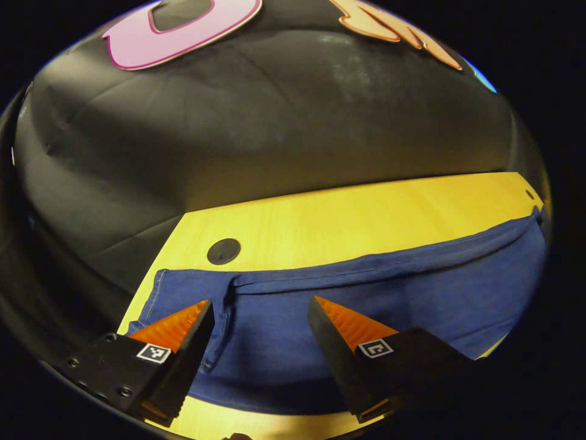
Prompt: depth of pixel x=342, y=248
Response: Maybe 25.3 centimetres.

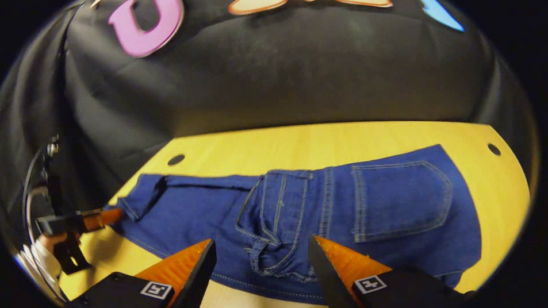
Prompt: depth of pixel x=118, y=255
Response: Maybe 16.6 centimetres.

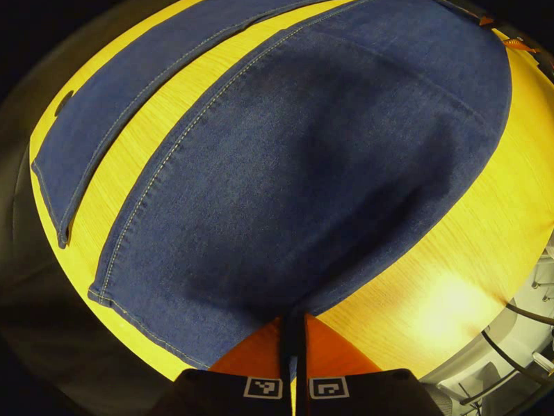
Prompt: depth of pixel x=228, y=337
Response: Maybe 13.8 centimetres.

